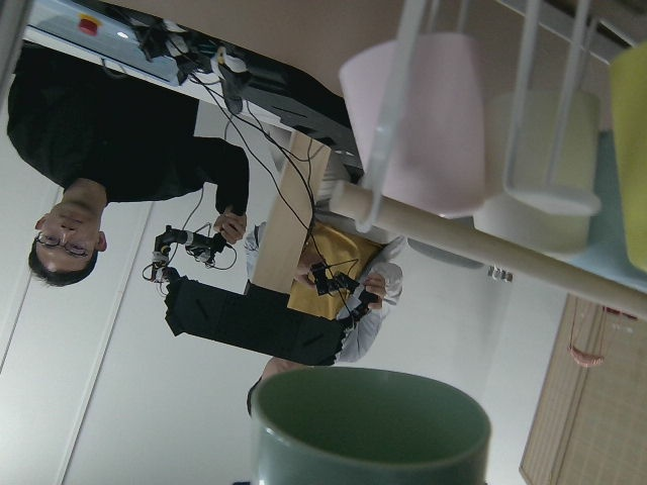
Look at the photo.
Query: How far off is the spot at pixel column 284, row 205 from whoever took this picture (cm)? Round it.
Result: 113 cm.
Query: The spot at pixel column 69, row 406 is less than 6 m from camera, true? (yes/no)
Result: Yes.
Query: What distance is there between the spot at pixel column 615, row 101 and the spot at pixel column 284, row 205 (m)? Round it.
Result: Around 0.96 m, point to point.
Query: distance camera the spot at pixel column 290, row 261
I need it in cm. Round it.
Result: 114 cm, roughly.
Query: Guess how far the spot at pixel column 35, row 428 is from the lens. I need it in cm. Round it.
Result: Roughly 226 cm from the viewpoint.
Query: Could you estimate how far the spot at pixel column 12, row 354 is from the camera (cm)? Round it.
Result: 222 cm from the camera.
